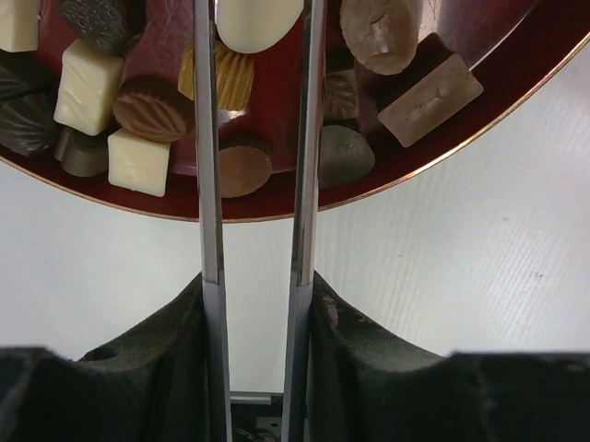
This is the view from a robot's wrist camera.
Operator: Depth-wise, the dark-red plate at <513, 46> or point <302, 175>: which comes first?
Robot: Point <302, 175>
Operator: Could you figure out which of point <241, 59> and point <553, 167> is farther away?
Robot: Point <553, 167>
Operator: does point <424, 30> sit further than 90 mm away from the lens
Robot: Yes
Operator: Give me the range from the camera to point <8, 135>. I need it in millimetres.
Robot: 155 mm
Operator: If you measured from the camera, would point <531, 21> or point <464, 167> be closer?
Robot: Point <531, 21>
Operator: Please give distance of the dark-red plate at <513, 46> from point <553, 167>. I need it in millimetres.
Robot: 74 mm
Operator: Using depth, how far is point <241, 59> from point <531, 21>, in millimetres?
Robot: 107 mm
